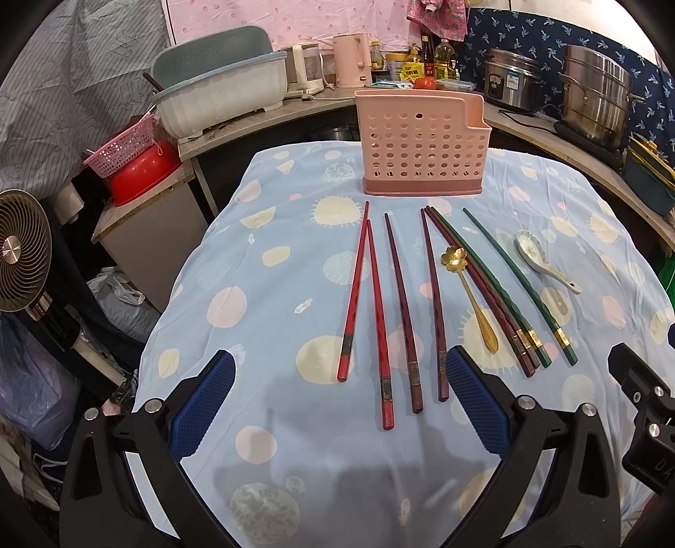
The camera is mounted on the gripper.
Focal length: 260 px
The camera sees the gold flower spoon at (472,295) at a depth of 23 centimeters.
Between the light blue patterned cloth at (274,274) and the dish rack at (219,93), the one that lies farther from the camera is the dish rack.
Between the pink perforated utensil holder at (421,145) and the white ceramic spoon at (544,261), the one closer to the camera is the white ceramic spoon.
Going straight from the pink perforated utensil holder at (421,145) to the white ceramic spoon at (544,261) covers 21 centimeters.
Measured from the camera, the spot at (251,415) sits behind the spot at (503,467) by 13 centimeters.
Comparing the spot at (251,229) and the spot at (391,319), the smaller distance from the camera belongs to the spot at (391,319).
